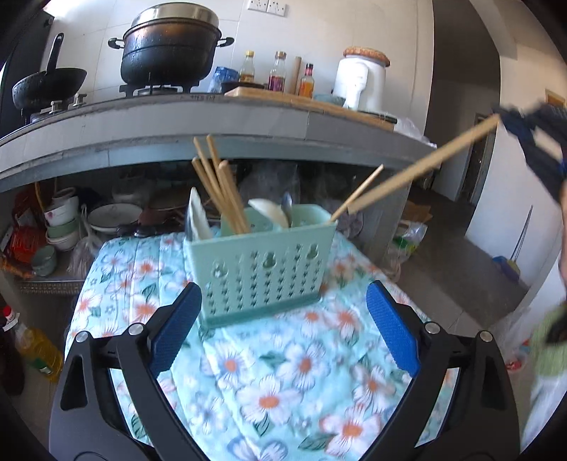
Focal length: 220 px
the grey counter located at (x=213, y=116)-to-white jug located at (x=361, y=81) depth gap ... 15 in
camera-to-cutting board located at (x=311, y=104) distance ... 16 in
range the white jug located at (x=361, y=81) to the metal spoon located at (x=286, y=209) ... 29 in
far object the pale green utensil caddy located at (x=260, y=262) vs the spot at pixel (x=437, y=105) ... the spot at pixel (x=437, y=105)
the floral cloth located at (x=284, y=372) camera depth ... 8 in
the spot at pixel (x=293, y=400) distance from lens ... 7 in
